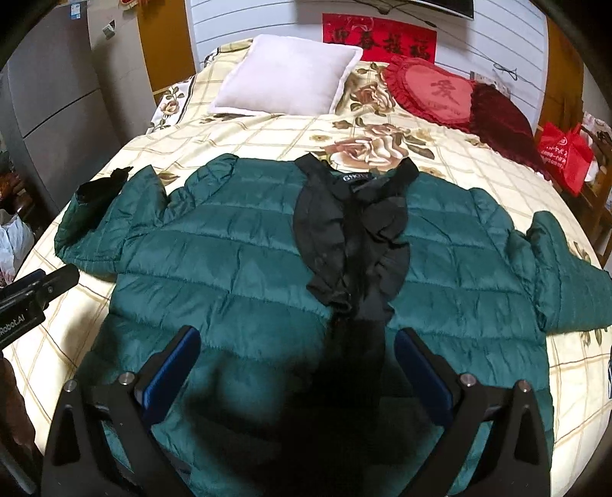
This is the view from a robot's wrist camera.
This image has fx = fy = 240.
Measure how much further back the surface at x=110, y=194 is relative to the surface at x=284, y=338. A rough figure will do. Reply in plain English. Roughly 97 millimetres farther from the camera.
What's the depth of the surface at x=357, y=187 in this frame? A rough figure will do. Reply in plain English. Estimated at 255 millimetres.
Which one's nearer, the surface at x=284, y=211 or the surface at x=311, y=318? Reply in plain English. The surface at x=311, y=318 is in front.
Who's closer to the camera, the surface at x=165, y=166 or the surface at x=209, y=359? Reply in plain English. The surface at x=209, y=359.
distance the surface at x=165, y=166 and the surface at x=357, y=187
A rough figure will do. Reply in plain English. About 386 millimetres.
